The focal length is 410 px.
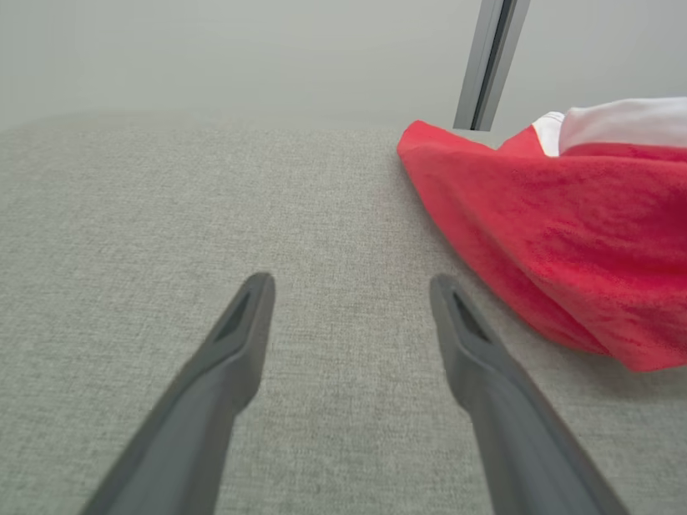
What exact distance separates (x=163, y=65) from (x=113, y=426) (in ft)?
2.08

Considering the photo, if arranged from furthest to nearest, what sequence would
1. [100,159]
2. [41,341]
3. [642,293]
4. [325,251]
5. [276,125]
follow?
[276,125] → [100,159] → [325,251] → [41,341] → [642,293]

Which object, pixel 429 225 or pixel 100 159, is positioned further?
pixel 100 159

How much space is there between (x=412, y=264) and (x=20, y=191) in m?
0.26

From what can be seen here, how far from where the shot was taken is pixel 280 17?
0.58 metres

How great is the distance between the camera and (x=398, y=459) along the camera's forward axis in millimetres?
146

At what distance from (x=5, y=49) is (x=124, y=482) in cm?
84.6

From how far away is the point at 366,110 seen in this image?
0.66 metres

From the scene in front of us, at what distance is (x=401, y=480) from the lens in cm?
14.1

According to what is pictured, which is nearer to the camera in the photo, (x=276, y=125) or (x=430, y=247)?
(x=430, y=247)

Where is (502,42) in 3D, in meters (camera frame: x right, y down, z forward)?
(0.236, -0.319, 0.587)

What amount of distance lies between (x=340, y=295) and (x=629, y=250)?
4.82 inches

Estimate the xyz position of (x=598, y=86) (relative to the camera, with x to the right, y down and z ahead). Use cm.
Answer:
(39.6, -26.6, 60.5)

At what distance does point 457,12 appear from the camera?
1.850 feet

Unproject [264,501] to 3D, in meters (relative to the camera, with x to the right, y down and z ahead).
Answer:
(-0.026, 0.081, 0.136)

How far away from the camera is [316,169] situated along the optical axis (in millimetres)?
298

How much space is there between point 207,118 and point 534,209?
307 millimetres

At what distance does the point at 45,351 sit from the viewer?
0.576 ft

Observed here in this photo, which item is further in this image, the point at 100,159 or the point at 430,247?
the point at 100,159

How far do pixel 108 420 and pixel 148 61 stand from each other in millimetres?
640

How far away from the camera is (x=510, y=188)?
0.601 ft

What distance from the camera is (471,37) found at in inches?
22.90

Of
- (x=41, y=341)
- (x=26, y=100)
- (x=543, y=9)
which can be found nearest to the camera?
(x=41, y=341)
